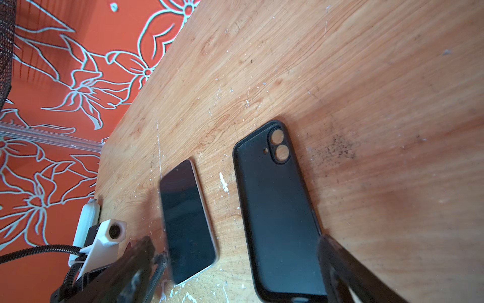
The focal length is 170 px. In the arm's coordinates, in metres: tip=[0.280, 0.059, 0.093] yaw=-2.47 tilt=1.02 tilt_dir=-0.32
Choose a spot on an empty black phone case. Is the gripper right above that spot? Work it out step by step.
Empty black phone case: at (277, 215)
Where the gripper would land: (295, 232)
Error right in the picture ~ -0.015 m
Error up in the picture ~ 0.013 m
Picture right, in the arm's axes = (cos(yaw), sin(yaw)) = (cos(-2.47), sin(-2.47)) = (-0.783, -0.622)
Picture up, in the arm's axes = (-sin(yaw), cos(yaw)) = (0.622, -0.783)
Move = error right * picture right + error up * picture up = -0.015 * (-0.783, -0.622) + 0.013 * (0.622, -0.783) = (0.020, -0.001) m
New position = tip + move = (0.280, 0.059) + (0.020, -0.001) = (0.300, 0.058) m
Distance to move = sqrt(0.020**2 + (-0.001)**2) = 0.02002 m
Lined up (within 0.02 m)? 0.02002 >= 0.02, so no
